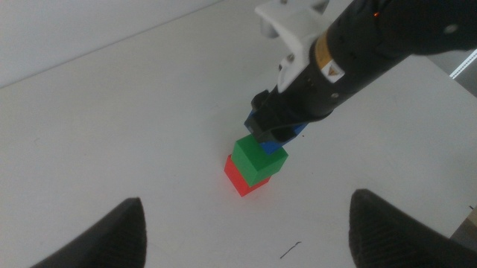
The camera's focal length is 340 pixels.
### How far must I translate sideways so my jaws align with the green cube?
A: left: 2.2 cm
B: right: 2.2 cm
B

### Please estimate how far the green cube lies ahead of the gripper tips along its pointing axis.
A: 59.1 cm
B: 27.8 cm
B

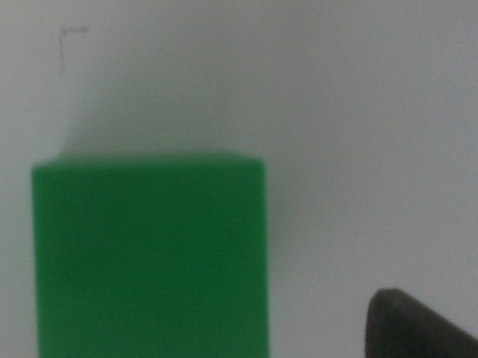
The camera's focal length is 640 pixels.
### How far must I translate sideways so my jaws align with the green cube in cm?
left: 0.6 cm

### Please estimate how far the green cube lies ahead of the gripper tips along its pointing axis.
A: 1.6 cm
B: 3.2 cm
B

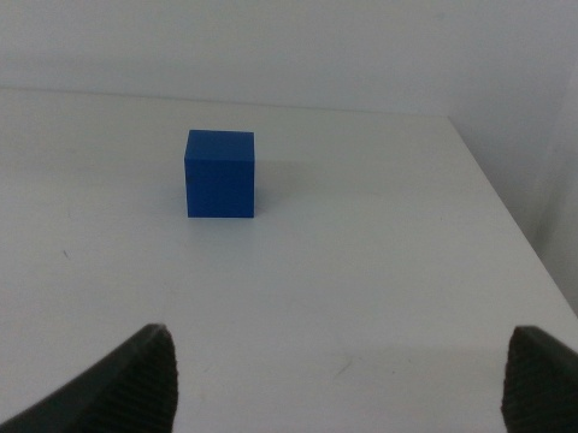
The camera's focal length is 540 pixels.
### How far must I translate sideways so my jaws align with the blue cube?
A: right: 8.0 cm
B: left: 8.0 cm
B

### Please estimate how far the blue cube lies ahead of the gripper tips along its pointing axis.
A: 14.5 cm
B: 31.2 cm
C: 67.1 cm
B

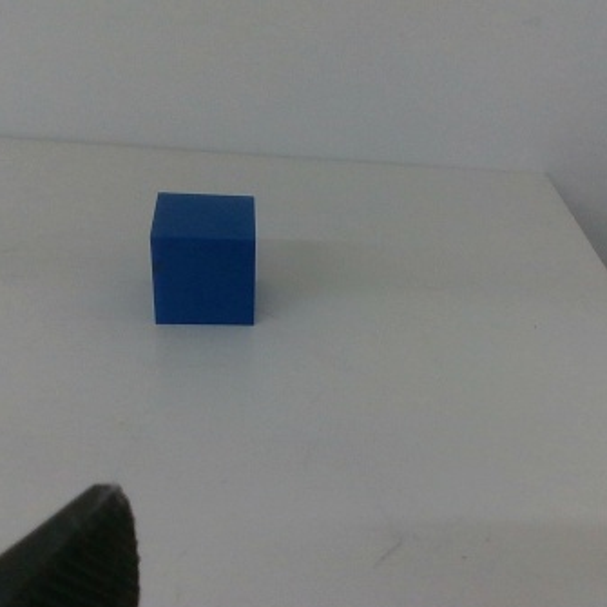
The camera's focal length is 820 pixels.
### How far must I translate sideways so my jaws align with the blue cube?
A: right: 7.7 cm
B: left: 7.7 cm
B

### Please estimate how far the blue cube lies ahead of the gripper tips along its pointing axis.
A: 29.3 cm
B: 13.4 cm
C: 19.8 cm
A

